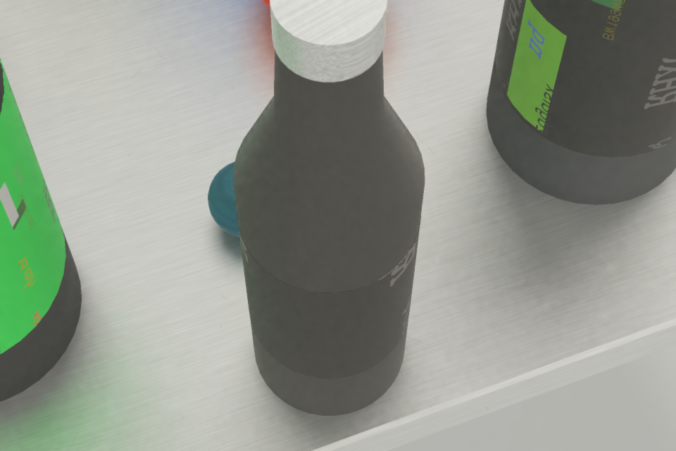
does pixel (325, 108) exceed 90 centimetres in distance from the camera
Reply YES or NO.
NO
How much further from the camera does pixel (47, 270) appear to be than the bottle at (329, 211)?
9.8 centimetres
Which is farther away in this picture, pixel (554, 282) or pixel (322, 237)?
pixel (554, 282)
Between pixel (134, 65) and pixel (653, 21), which is nearer the lens?
pixel (653, 21)
So how far away from us is pixel (505, 87) in this picture?
57.1 centimetres
